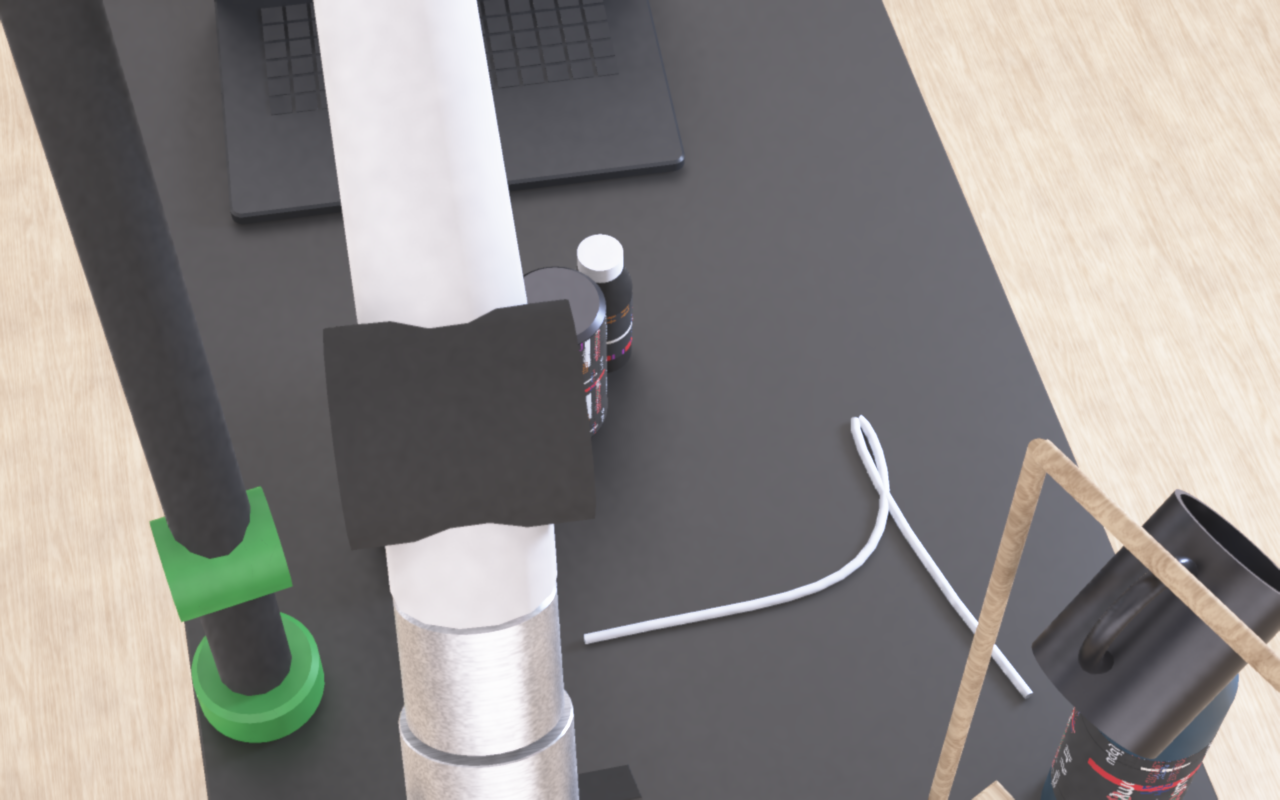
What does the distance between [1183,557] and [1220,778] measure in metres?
1.542

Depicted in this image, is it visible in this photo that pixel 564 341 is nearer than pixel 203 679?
Yes

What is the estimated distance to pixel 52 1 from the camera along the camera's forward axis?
94.0 centimetres

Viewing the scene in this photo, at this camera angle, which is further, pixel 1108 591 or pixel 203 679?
pixel 203 679

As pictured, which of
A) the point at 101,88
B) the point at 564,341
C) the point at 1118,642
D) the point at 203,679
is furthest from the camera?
the point at 203,679

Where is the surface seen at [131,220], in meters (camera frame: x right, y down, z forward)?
(-0.244, -0.086, 1.024)

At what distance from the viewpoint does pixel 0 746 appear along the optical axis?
2331 millimetres

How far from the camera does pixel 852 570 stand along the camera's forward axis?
1.386 meters

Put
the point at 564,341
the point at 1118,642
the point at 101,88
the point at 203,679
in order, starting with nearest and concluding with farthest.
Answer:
the point at 564,341 < the point at 1118,642 < the point at 101,88 < the point at 203,679

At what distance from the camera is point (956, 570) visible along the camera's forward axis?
4.564 ft

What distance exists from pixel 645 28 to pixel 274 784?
665 mm

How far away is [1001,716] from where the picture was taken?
1332 millimetres

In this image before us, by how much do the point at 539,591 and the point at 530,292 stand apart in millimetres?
574

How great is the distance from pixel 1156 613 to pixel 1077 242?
190.3 centimetres

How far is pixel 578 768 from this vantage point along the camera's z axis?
1310 mm

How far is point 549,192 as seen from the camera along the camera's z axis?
61.81 inches

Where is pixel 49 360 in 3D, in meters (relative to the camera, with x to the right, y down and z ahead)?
(-0.725, -0.048, 2.623)

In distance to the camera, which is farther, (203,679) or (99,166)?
(203,679)

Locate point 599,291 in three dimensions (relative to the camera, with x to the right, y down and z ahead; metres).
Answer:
(-0.026, -0.069, 1.368)

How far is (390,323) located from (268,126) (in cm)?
84.8

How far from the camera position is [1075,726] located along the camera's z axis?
1.197 metres

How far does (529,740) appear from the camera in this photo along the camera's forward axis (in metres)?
0.831

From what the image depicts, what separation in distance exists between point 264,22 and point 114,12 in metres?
0.124
